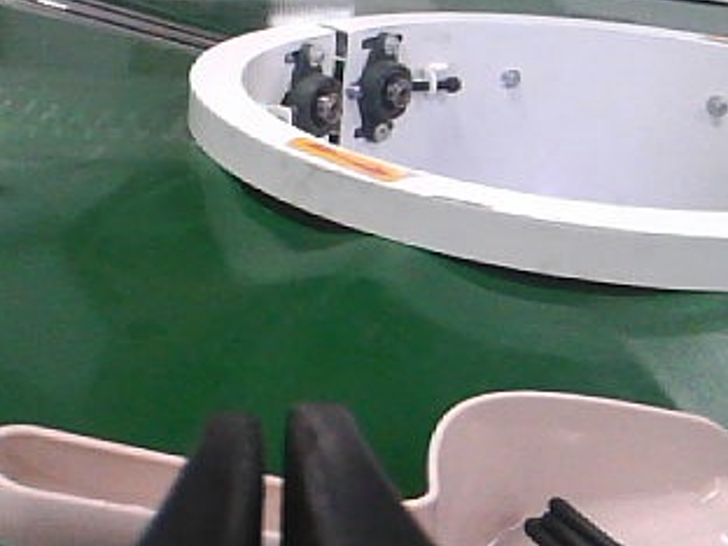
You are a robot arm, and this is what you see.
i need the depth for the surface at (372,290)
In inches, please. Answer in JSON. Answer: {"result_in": 23.8}
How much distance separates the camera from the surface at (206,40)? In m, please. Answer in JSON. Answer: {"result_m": 1.150}
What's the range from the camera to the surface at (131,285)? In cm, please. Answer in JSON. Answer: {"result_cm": 58.2}
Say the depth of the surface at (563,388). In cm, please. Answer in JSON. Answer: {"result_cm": 52.8}
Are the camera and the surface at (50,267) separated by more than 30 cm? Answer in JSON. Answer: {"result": true}
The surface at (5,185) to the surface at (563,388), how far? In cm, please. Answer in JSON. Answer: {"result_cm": 36.7}
